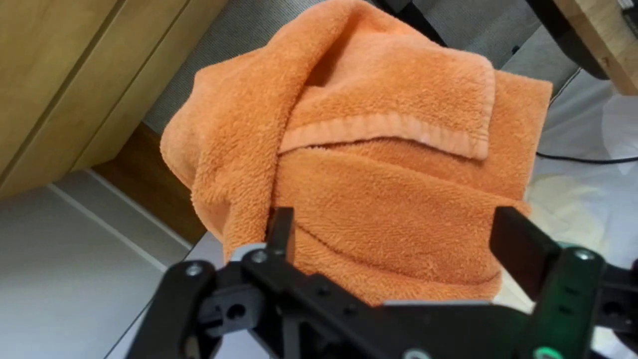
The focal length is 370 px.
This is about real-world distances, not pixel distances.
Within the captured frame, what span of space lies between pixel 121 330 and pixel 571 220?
2.709 ft

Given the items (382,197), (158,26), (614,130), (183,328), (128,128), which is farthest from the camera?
(128,128)

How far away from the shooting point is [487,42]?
3.864ft

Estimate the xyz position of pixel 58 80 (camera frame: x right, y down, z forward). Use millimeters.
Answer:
(-439, -168, 611)

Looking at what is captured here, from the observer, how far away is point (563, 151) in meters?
0.593

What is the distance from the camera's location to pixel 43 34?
508mm

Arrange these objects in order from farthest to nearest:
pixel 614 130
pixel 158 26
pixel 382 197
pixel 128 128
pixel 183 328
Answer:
pixel 128 128 > pixel 158 26 > pixel 614 130 > pixel 382 197 > pixel 183 328

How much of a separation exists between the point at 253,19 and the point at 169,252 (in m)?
0.711

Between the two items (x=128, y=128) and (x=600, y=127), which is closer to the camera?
(x=600, y=127)

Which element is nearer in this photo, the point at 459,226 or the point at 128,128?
the point at 459,226

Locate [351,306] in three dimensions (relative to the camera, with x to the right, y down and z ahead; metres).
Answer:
(0.007, 0.030, 0.086)

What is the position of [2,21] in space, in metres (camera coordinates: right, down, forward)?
(-0.378, -0.189, 0.435)

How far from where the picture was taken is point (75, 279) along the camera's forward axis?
0.754m

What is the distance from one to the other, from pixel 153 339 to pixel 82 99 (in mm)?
791

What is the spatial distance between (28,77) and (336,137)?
1.883 feet

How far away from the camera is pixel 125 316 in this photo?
2.498 ft

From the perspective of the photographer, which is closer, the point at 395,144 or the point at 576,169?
the point at 395,144

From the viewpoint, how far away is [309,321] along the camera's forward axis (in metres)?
0.088

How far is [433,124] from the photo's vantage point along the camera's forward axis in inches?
8.06

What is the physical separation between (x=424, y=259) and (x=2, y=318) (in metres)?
0.732

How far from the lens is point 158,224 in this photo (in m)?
1.098

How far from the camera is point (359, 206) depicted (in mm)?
196

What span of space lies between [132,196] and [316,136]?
112.0 centimetres
